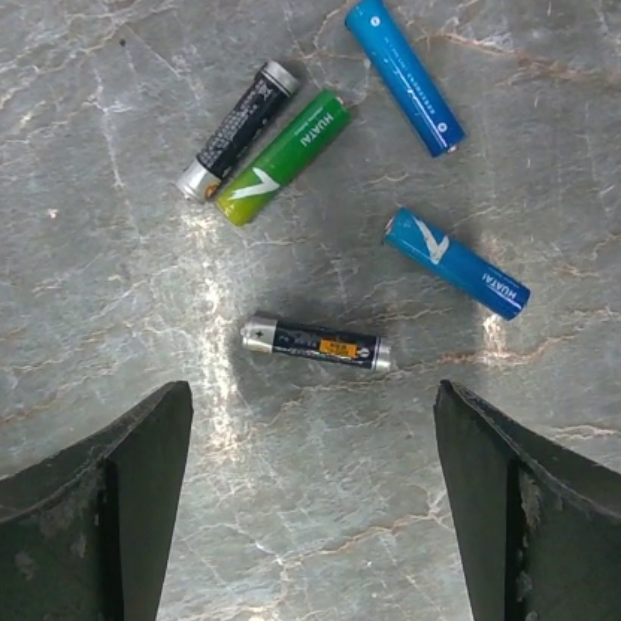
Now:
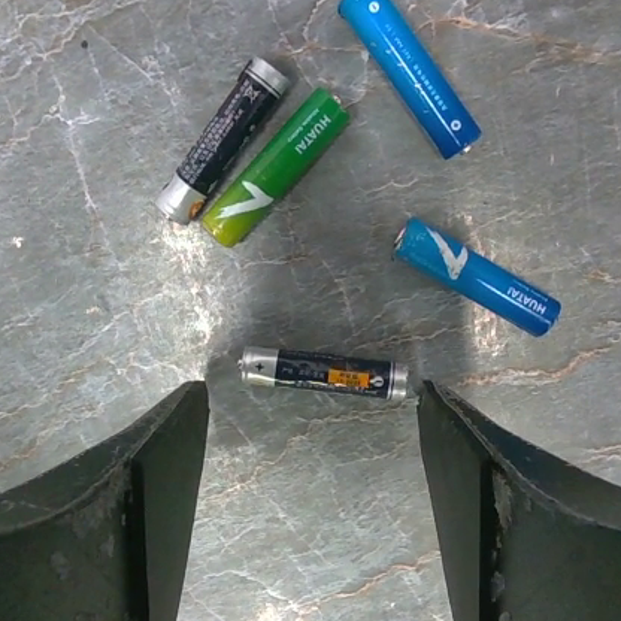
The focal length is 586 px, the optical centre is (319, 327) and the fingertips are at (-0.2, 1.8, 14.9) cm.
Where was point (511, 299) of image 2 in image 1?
[486, 284]
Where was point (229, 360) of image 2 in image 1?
[233, 328]
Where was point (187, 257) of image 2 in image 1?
[201, 234]
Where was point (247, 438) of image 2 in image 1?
[245, 400]
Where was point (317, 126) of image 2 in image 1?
[320, 122]
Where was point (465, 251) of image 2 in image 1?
[446, 239]
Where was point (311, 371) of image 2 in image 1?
[305, 340]
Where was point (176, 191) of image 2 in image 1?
[195, 174]
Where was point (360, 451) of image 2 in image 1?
[346, 418]
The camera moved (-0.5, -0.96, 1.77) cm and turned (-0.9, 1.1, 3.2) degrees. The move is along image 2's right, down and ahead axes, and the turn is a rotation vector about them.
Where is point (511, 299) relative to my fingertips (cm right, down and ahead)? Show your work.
In image 1: (486, 284)
Lens distortion: small
Without the rotation = (486, 284) rotated by (0.9, -1.1, -3.2) degrees = (471, 266)
Shift in x = 471 - 511 = -40 px
Pixels from centre = 471 - 319 = 152 px
Depth = (focal length × move right - pixels from centre × move ahead) / shift = (586 × (-0.5) - 152 × 1.77) / (-40) = (-293 - 269.04) / (-40) = -562.04 / (-40) = 14.1 cm
Right of the camera = (x - centre x) × depth / focal length = (511 - 319) × 14.1 / 586 = 4.6 cm
Down from the camera = (y - centre y) × depth / focal length = (299 - 327) × 14.1 / 586 = -0.7 cm
Offset = (right, down, depth) - fingertips = (4.6, -0.7, 14.1) - (-0.2, 1.8, 14.9) = (4.8, -2.5, -0.8) cm
Between the fingers? no
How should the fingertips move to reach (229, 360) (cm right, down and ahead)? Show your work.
In image 1: (233, 328)
Lens distortion: small
Without the rotation = (233, 328) rotated by (0.9, -1.1, -3.2) degrees = (221, 324)
Shift in y = 324 - 360 = -36 px
Pixels from centre = 324 - 327 = -3 px
Depth = (focal length × move down - pixels from centre × move ahead) / shift = (586 × (-0.96) - (-3) × 1.77) / (-36) = (-562.56 - (-5.31)) / (-36) = -557.25 / (-36) = 15.5 cm
Right of the camera = (x - centre x) × depth / focal length = (229 - 319) × 15.5 / 586 = -2.4 cm
Down from the camera = (y - centre y) × depth / focal length = (360 - 327) × 15.5 / 586 = 0.9 cm
Offset = (right, down, depth) - fingertips = (-2.4, 0.9, 15.5) - (-0.2, 1.8, 14.9) = (-2.2, -0.9, 0.6) cm
Between the fingers? maybe
